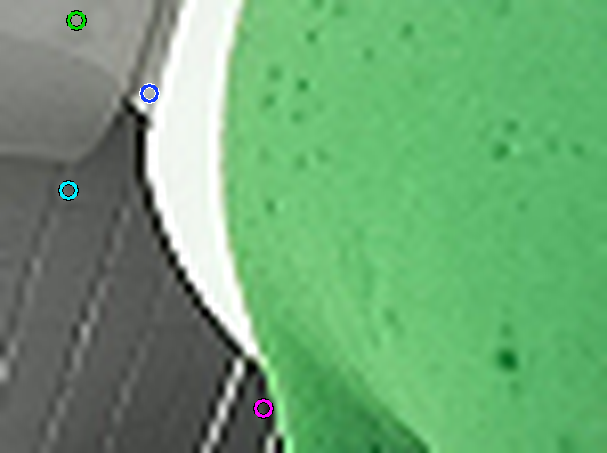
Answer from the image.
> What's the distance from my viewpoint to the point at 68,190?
Roughly 32.3in from the viewpoint.
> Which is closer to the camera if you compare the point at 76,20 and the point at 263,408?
It looks like the point at 76,20 is nearer.
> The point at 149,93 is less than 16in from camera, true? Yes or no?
no
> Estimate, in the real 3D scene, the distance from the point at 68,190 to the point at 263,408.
They're about 19.6in apart.
